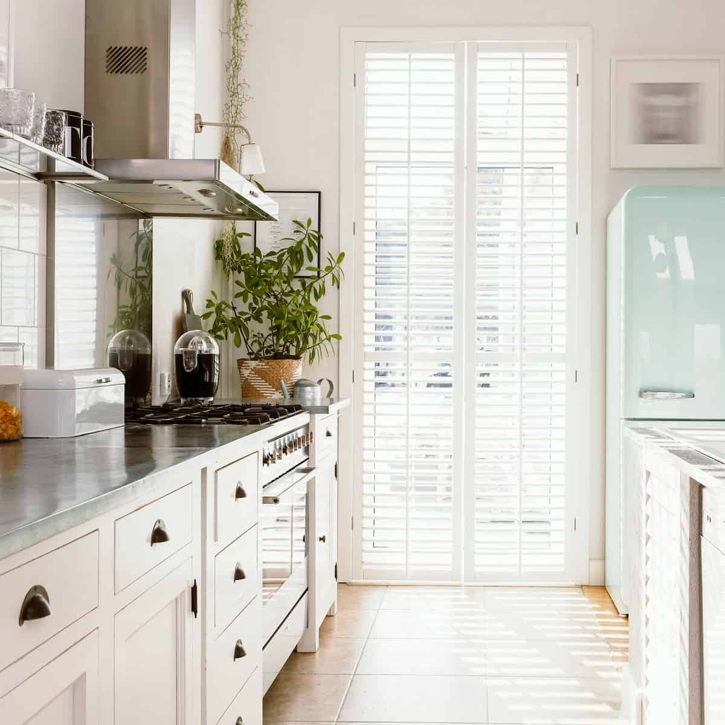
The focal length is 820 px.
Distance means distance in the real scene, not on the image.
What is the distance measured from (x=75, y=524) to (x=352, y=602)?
2830 mm

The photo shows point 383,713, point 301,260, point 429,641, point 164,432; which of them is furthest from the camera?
point 301,260

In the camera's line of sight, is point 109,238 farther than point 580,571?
No

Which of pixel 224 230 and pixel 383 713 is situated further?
pixel 224 230

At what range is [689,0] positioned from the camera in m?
3.94

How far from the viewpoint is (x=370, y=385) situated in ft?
13.2

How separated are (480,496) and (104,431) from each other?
2354 millimetres

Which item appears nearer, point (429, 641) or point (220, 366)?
point (429, 641)

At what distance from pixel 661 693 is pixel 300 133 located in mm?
3020

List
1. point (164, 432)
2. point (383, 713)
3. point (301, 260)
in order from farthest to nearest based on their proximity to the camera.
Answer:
1. point (301, 260)
2. point (383, 713)
3. point (164, 432)

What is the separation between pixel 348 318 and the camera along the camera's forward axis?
13.2ft

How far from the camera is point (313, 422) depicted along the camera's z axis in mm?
3023

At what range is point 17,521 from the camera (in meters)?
0.92

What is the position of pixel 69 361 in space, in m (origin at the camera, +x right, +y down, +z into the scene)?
(-0.84, 0.00, 2.35)

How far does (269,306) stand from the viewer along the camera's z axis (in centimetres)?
376

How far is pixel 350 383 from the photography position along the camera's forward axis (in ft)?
13.3

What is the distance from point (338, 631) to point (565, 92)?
106 inches

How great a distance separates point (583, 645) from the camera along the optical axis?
3131 millimetres

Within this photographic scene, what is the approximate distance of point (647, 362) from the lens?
3438 mm

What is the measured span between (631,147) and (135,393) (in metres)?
2.61

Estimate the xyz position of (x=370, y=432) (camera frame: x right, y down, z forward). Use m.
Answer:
(0.04, 0.35, 4.03)

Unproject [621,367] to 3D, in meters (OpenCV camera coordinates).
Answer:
(1.10, 0.02, 3.49)

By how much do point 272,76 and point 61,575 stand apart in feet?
11.4
